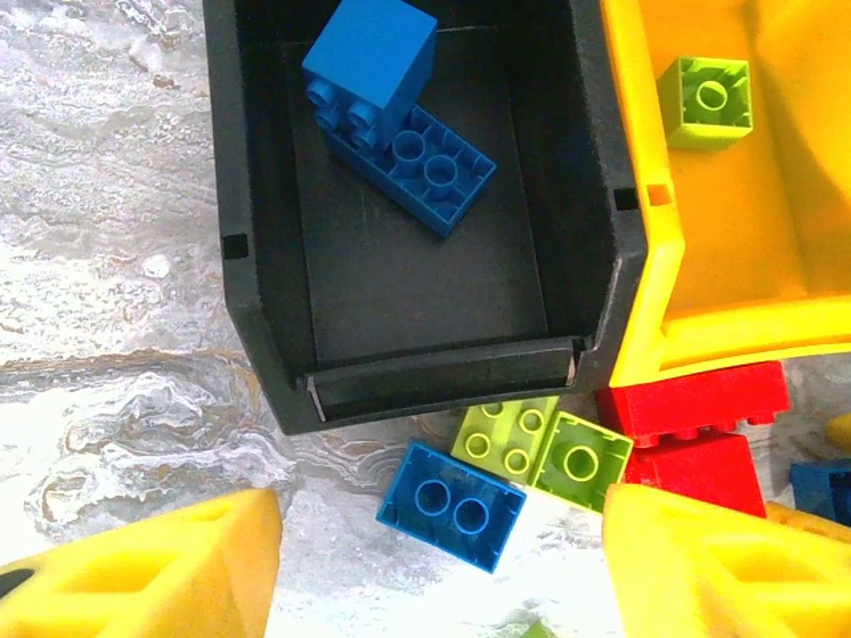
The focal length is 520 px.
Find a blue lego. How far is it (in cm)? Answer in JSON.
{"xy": [451, 503], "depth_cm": 19.9}
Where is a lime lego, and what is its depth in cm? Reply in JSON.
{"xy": [705, 100], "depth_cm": 22.4}
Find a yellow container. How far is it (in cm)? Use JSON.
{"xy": [665, 266], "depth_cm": 15.4}
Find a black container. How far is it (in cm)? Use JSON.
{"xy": [233, 200], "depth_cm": 14.5}
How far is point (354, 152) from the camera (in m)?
0.204
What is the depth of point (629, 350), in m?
0.178
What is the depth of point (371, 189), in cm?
22.6
